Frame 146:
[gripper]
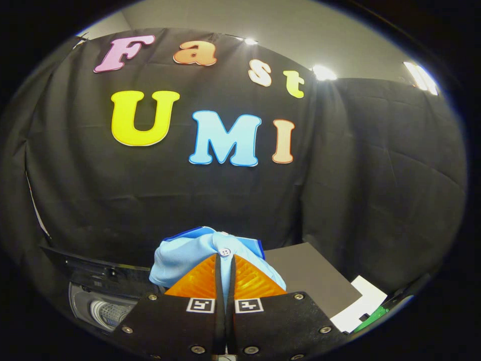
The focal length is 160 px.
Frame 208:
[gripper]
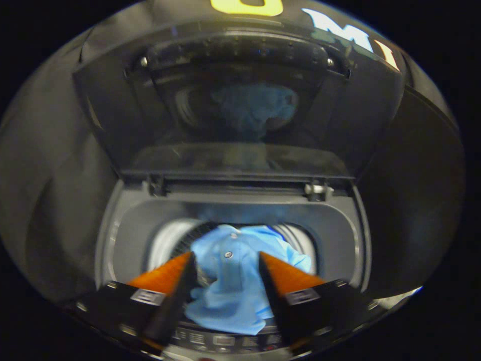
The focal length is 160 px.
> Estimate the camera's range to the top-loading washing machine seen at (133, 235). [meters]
0.182
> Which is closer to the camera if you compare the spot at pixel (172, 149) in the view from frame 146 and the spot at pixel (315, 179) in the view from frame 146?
spot at pixel (172, 149) in the view from frame 146
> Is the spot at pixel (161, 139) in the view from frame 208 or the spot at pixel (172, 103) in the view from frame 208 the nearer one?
spot at pixel (172, 103) in the view from frame 208
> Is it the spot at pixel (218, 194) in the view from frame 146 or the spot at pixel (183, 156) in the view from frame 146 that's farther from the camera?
spot at pixel (218, 194) in the view from frame 146
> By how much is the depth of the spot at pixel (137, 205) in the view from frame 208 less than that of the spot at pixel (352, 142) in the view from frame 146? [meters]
0.643
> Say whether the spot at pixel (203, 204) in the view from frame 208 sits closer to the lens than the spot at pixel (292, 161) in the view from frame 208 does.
Yes.
